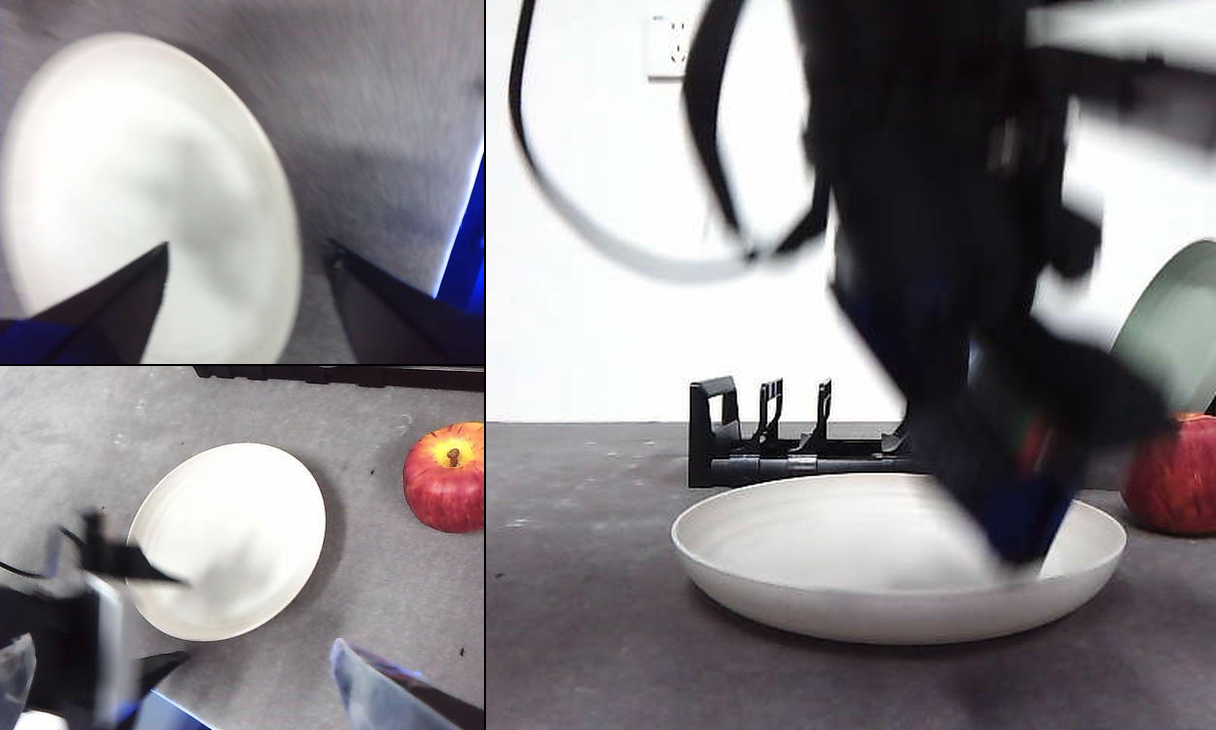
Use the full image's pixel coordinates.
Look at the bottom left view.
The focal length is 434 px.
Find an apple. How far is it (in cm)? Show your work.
Position in the image: (449, 478)
Edges: (445, 426), (445, 532)
Size in the image = 532 - 426 = 106 px
True size ≈ 7.3 cm
Distance from the camera = focal length × true size / size in the image = 434 × 7.3 / 106 = 29.9 cm
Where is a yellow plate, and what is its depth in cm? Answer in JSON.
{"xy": [238, 531], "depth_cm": 42.6}
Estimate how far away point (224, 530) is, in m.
0.434
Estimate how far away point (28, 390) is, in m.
0.719
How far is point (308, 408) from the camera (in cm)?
44.1
